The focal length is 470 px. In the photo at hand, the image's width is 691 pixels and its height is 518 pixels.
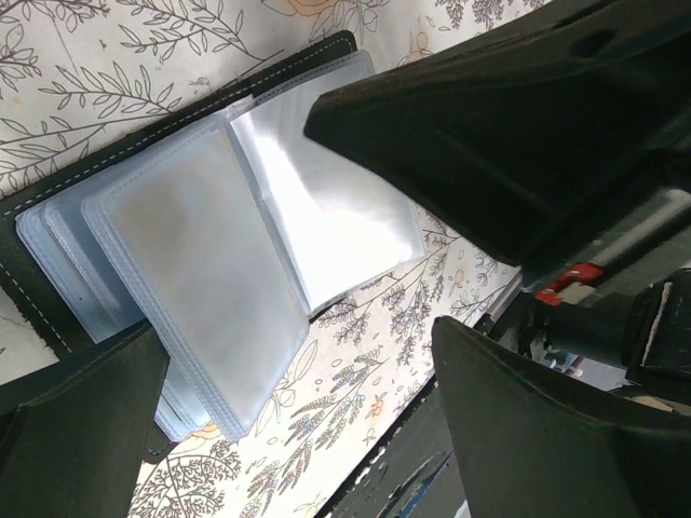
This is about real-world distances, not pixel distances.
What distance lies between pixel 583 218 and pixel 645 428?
0.079 m

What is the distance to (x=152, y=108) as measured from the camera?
0.146m

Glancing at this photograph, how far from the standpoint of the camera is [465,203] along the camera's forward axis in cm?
14.8

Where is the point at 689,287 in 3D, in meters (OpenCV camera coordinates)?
(0.208, 0.017, 0.296)

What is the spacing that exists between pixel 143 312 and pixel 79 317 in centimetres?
1.9

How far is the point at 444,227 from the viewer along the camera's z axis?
0.274m

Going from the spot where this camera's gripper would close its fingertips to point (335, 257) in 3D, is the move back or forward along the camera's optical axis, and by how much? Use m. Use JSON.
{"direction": "forward", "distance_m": 0.049}

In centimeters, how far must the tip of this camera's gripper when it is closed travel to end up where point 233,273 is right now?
2.9

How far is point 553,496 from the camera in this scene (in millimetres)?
79

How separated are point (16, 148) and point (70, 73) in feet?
0.087

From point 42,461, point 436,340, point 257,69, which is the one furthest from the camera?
point 257,69

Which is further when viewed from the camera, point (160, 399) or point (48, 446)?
point (160, 399)

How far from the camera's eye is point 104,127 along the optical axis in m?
0.137

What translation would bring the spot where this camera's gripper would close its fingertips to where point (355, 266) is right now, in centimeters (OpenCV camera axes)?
(1.8, -1.7, 5.6)

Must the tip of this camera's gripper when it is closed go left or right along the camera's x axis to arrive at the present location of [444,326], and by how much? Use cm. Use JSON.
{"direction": "right", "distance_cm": 4.3}

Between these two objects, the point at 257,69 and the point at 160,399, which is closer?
the point at 160,399

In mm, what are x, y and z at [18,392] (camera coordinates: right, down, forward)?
(-58, 24, 78)

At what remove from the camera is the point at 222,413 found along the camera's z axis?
151 mm

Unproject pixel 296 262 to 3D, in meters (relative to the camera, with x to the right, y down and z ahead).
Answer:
(-0.020, 0.002, 0.188)

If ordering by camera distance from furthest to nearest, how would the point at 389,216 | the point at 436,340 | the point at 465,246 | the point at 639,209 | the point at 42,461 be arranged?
the point at 465,246 → the point at 389,216 → the point at 436,340 → the point at 639,209 → the point at 42,461

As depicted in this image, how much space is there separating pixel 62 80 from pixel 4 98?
0.63 inches

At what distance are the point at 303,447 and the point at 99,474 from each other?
142mm

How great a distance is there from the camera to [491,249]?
5.85 inches

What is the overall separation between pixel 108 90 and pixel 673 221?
15.8 centimetres

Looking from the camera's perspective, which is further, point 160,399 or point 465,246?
point 465,246

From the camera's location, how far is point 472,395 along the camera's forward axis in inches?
4.55

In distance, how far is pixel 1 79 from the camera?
0.383 feet
